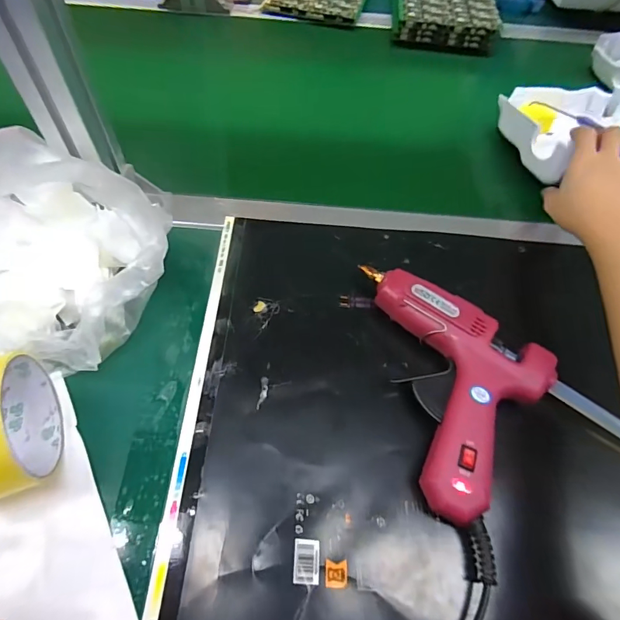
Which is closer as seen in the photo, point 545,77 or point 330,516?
point 330,516

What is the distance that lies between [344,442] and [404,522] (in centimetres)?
6.3

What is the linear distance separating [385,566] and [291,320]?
0.186m

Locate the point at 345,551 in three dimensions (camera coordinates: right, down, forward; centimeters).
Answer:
(2.2, 15.7, 27.3)

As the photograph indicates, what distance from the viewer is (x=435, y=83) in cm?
94.1

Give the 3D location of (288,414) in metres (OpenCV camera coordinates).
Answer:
(-0.017, 0.080, 0.312)

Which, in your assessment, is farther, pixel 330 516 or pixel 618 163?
pixel 618 163

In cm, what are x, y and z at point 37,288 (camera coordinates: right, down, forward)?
(-20.6, -1.7, 29.2)

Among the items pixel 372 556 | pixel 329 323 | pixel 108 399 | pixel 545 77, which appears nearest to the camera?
pixel 372 556

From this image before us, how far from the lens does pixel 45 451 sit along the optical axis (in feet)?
0.900

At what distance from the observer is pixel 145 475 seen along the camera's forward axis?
0.926 feet

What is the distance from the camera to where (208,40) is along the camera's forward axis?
0.721 meters

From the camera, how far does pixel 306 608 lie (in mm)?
257

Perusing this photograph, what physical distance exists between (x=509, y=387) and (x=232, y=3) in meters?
0.691

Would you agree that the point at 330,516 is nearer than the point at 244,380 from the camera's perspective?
Yes

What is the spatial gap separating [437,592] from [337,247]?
0.272m

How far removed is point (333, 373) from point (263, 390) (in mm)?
59

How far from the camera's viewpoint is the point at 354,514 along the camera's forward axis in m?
0.284

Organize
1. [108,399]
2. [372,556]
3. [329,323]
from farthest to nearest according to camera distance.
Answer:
[329,323] > [108,399] > [372,556]

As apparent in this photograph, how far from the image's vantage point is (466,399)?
30.2 cm

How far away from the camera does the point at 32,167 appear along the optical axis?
0.962ft

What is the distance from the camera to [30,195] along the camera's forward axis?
11.70 inches

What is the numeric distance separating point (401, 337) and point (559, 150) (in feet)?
0.854
